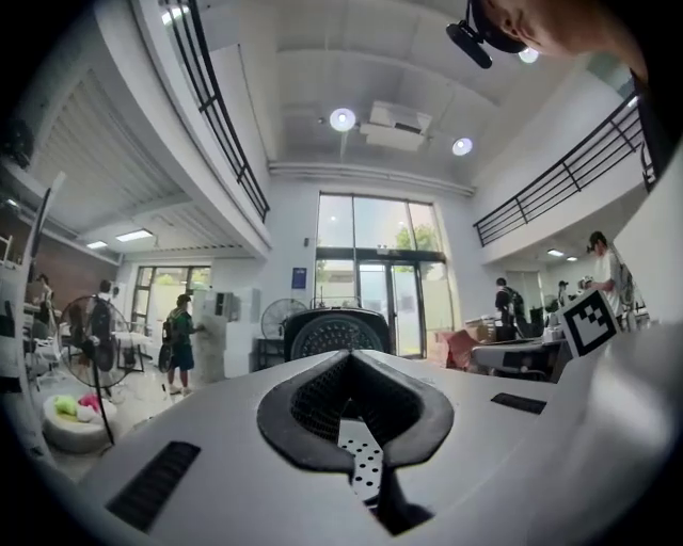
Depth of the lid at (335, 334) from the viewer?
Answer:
Depth: 37.8 centimeters.
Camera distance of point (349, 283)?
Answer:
372.8 centimeters.
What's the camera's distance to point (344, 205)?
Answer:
The camera is 428.4 centimeters from point (344, 205).
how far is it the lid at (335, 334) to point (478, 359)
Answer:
Roughly 29.8 centimeters in a straight line.
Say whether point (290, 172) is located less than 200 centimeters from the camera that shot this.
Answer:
No.
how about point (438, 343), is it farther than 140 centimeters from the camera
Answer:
Yes.
